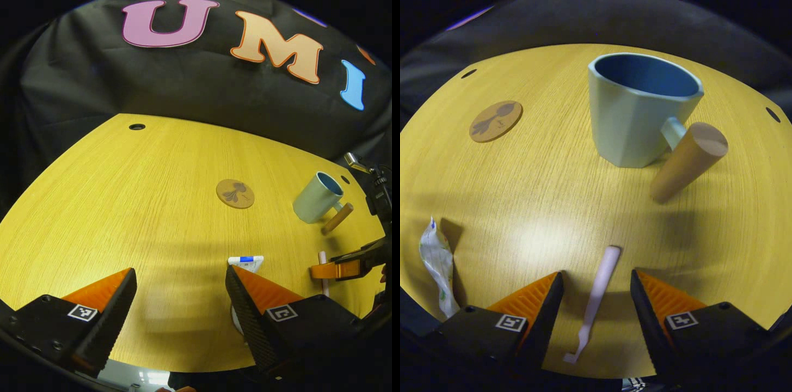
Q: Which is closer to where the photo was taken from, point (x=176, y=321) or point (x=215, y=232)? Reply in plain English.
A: That's point (x=176, y=321).
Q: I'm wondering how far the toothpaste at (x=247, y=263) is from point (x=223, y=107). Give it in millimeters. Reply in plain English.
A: Looks like 572mm.
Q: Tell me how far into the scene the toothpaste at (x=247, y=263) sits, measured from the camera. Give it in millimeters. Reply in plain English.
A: I'd say 218mm.
